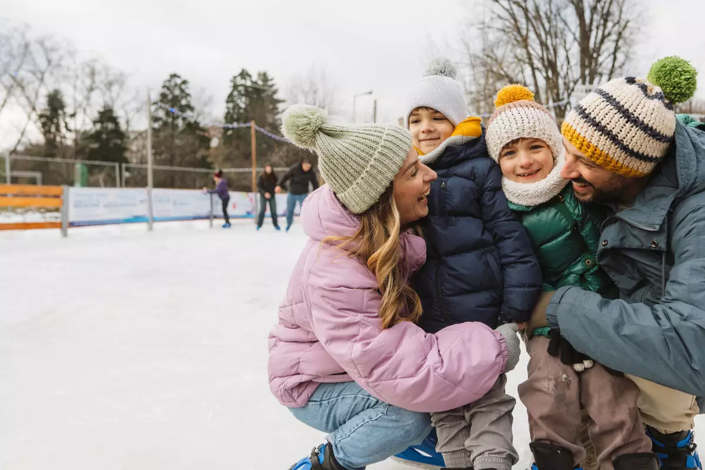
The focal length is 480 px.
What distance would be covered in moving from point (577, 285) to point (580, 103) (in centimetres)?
51

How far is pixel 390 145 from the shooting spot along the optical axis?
52.2 inches

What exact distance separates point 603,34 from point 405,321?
53.7 feet

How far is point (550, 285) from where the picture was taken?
1.43 meters

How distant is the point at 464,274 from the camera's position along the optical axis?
54.3 inches

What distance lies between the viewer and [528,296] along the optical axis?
4.36ft

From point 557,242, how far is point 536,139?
13.3 inches

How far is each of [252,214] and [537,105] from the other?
41.9 ft

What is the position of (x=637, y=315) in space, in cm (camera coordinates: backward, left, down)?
(-107, -64, 18)

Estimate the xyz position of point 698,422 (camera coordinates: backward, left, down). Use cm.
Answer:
(-204, -148, 80)

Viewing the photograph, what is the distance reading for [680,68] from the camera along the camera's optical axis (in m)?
1.22

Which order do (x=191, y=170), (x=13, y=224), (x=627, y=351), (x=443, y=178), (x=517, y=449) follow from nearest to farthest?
(x=627, y=351), (x=443, y=178), (x=517, y=449), (x=13, y=224), (x=191, y=170)

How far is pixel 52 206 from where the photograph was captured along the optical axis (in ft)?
28.0

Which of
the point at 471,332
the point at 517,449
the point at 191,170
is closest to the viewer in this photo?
the point at 471,332

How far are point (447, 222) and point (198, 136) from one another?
3248 cm

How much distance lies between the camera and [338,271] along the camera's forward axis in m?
1.25

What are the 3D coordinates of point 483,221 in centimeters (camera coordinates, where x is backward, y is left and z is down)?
(-145, -40, -4)

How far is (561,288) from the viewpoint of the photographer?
1282 mm

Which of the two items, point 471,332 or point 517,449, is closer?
point 471,332

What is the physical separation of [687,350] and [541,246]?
1.56ft

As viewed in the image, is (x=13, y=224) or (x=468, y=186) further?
(x=13, y=224)

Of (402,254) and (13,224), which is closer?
(402,254)

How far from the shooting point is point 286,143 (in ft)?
88.2
